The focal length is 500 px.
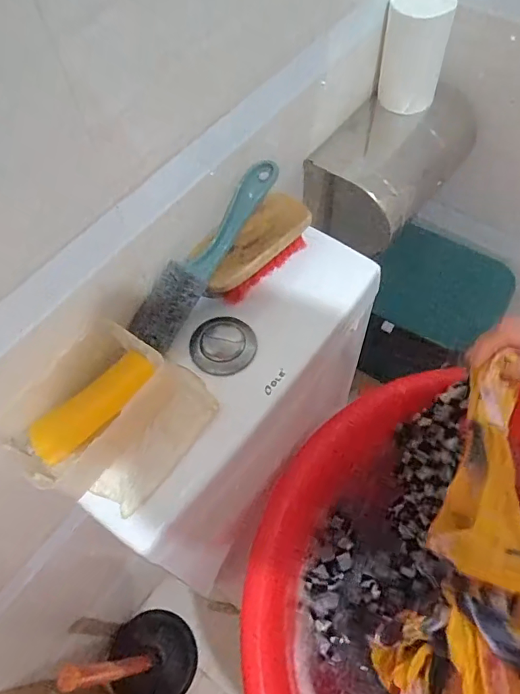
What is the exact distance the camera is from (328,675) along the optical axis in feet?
1.677

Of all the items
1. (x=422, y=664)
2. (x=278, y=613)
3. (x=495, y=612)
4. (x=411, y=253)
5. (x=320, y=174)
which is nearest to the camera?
(x=495, y=612)

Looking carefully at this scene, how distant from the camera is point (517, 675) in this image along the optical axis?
379 millimetres

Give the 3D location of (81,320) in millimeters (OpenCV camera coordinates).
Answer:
(-142, -21, 394)

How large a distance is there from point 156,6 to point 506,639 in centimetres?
65.4

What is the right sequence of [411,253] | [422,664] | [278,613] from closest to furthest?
[422,664], [278,613], [411,253]

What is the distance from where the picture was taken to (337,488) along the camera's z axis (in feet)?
1.906

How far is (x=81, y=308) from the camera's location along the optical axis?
387mm

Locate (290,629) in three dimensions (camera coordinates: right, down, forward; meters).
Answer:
(0.033, 0.300, 0.528)

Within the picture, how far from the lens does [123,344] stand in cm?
41.6

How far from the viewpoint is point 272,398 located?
0.424 metres

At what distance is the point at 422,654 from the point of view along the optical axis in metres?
0.450

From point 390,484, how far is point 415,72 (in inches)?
19.18

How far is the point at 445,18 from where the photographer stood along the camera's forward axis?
0.503 meters

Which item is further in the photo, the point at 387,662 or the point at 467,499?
the point at 387,662

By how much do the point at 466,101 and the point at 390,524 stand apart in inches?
20.67

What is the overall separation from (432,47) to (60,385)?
520 millimetres

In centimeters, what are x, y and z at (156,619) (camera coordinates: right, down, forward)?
(-20.1, 53.0, 96.6)

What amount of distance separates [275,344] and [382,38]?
14.42 inches

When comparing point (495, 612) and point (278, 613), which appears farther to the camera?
point (278, 613)

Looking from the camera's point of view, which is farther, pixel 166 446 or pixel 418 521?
pixel 418 521

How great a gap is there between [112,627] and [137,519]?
0.633 m

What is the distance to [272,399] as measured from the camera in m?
0.424
